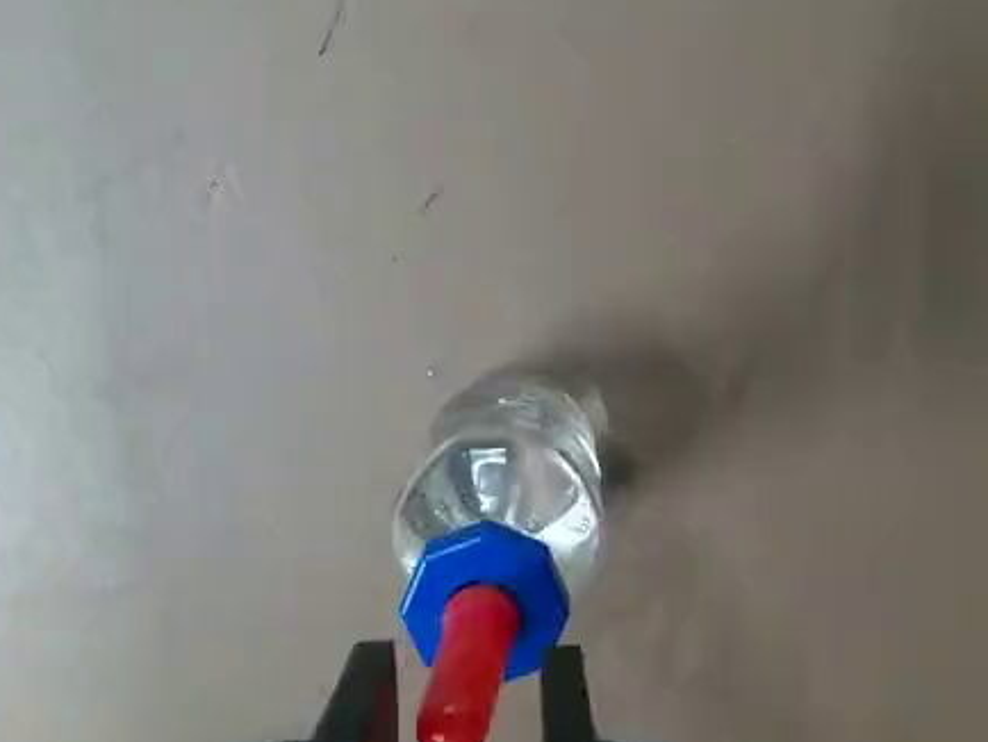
[request] Distance between end-effector fingertips and the red-topped dropper?
[reply] My estimate: 2.5 cm.
